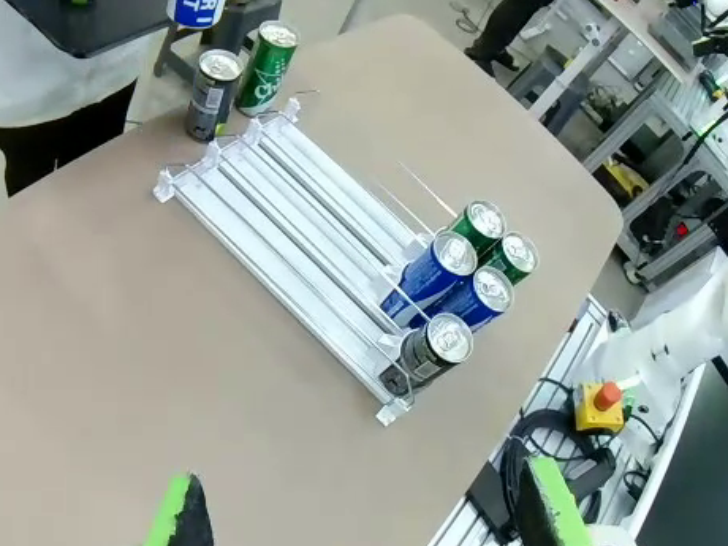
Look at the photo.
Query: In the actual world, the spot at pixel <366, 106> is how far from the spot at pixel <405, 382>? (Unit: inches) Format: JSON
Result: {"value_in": 18.3}
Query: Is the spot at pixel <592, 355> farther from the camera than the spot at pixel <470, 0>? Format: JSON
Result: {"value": false}
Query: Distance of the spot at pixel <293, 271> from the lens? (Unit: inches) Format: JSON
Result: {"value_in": 25.9}
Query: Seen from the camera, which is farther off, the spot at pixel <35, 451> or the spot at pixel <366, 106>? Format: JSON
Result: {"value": "spot at pixel <366, 106>"}
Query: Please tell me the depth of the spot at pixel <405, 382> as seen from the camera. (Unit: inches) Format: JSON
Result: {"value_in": 23.3}
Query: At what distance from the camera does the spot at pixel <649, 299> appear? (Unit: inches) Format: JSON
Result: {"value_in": 94.8}
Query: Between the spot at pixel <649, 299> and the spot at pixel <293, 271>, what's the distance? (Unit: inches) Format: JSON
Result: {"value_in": 88.1}
